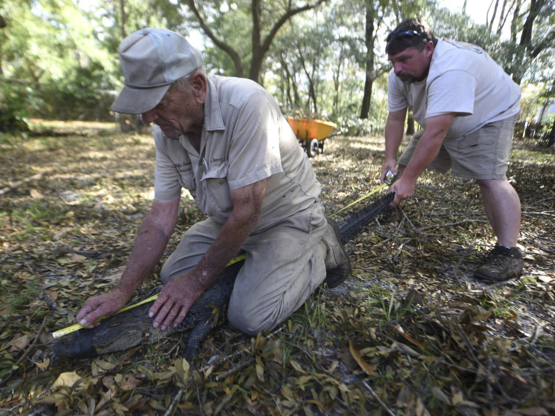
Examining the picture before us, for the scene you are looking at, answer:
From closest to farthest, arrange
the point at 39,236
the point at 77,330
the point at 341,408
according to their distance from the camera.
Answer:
the point at 341,408, the point at 77,330, the point at 39,236

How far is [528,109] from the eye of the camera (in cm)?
858

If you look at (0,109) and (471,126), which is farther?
(0,109)

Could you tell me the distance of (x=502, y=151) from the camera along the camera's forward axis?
2434mm

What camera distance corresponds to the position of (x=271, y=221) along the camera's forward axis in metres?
2.11

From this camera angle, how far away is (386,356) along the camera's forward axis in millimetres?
1578

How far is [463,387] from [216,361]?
3.89 ft

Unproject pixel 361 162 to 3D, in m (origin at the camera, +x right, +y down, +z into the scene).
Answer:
(2.02, -1.09, 7.59)

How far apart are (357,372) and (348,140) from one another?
42.2 feet

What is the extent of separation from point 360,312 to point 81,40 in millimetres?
19310

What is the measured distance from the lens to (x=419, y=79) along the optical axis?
2.47 m

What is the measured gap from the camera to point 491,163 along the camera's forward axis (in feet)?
8.02

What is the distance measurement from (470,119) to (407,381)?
196cm

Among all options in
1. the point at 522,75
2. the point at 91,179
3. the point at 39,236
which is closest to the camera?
the point at 39,236

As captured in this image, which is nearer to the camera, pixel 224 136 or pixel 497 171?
pixel 224 136

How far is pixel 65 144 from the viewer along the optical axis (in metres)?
9.28

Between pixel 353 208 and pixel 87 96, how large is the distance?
14.1 m

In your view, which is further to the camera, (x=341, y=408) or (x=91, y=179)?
(x=91, y=179)

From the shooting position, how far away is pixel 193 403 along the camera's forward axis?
1461mm

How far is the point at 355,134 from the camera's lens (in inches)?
655

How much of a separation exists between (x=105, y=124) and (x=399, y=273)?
568 inches

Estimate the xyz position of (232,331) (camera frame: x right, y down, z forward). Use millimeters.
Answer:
(-280, 765, 1951)

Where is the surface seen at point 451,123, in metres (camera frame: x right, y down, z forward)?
(1.35, -0.65, 2.45)
